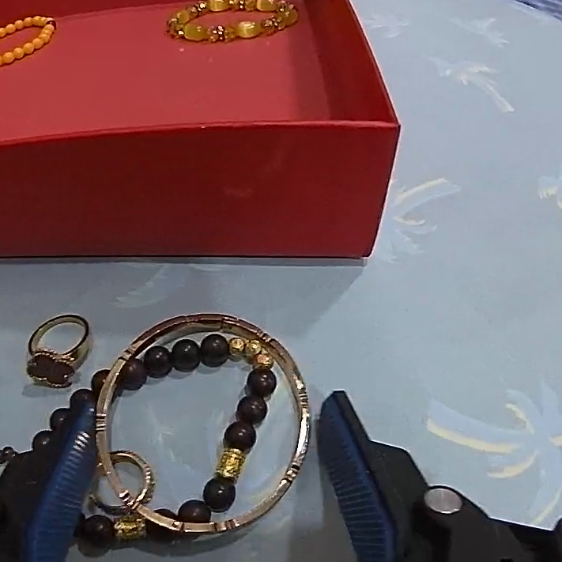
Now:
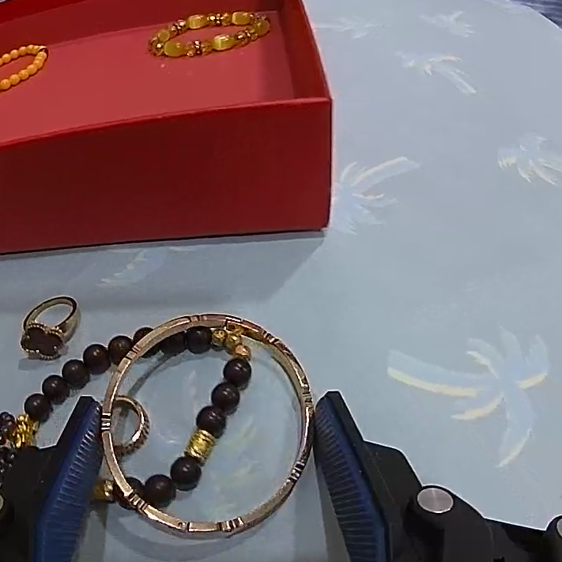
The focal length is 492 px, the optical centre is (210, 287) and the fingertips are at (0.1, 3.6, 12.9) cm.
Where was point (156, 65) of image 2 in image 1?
[174, 48]
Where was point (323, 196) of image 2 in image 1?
[367, 224]
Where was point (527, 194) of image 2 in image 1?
out of view
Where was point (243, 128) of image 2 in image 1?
[283, 145]
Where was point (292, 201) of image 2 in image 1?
[332, 226]
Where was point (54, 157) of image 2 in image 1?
[73, 161]
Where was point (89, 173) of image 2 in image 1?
[112, 181]
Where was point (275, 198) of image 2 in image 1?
[314, 221]
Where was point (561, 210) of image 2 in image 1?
out of view
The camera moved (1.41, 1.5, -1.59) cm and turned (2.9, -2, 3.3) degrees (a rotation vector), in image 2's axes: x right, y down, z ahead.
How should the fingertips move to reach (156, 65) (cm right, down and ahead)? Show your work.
In image 1: (174, 48)
Lens distortion: significant, but it mostly cancels in the depth
With the camera's turn undone = (174, 48) rotated by (-2.9, 2, -3.3) degrees = (179, 80)
Shift in x = 179 - 156 = 23 px
Pixels from centre = 179 - 210 = -31 px
Depth = (focal length * move right - pixels from centre * move ahead) / shift = (492 * 1.41 - (-31) * (-1.59)) / 23 = (693.72 - 49.29) / 23 = 644.43 / 23 = 28.0 cm
Right of the camera: about -3.4 cm
Down from the camera: about -13.8 cm
Offset = (right, down, depth) - fingertips = (-3.4, -13.8, 28.0) - (0.1, 3.6, 12.9) = (-3.5, -17.4, 15.1) cm
Between the fingers? no
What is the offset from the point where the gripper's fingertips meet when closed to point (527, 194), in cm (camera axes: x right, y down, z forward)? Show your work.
In image 1: out of view, so can't triangulate
Depth by eye: about 16.4 cm
Right of the camera: about 12.7 cm
Down from the camera: about -3.8 cm
Offset = (right, down, depth) - fingertips = (12.7, -3.8, 16.4) - (0.1, 3.6, 12.9) = (12.6, -7.4, 3.5) cm
Between the fingers? no
